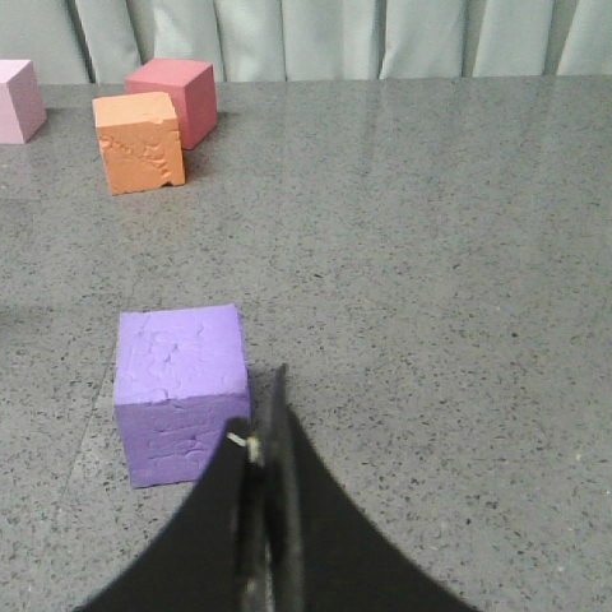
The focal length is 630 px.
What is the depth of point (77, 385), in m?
0.356
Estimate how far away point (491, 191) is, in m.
0.501
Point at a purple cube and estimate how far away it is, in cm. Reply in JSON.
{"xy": [182, 383], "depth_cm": 27.4}
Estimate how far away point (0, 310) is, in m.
0.410
